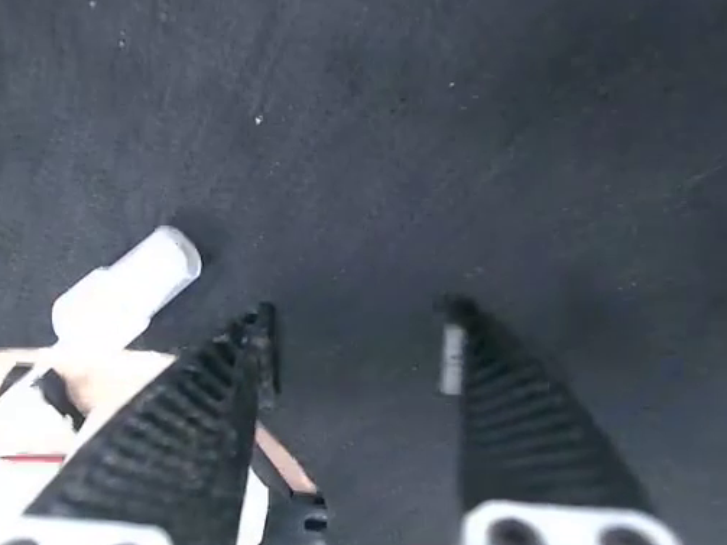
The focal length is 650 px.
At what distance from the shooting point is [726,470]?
0.22 meters

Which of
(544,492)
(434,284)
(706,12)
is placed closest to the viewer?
(544,492)

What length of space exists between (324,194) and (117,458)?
0.325ft

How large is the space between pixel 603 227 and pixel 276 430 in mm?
121

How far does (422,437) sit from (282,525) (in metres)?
0.07

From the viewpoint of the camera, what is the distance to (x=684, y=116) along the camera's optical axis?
161 millimetres

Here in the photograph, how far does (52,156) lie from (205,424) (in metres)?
0.11

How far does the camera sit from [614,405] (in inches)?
8.30

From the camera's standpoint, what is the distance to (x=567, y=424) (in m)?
0.10

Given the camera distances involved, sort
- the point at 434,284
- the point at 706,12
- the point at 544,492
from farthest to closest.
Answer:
the point at 434,284 > the point at 706,12 > the point at 544,492

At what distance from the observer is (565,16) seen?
0.15m

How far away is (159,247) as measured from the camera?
17.8cm

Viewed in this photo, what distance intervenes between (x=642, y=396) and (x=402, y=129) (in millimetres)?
114

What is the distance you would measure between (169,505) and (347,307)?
112mm

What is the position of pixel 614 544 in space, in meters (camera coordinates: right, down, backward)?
(0.029, 0.031, -0.079)

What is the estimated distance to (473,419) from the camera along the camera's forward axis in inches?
4.14

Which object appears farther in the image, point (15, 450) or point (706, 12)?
point (15, 450)

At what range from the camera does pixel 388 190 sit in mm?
174

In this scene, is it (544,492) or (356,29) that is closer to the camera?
(544,492)

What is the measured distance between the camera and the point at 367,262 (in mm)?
186

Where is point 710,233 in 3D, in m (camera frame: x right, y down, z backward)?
(0.091, -0.010, -0.178)

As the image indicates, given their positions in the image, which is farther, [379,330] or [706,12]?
[379,330]

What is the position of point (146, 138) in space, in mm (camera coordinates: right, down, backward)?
(-57, -35, -169)
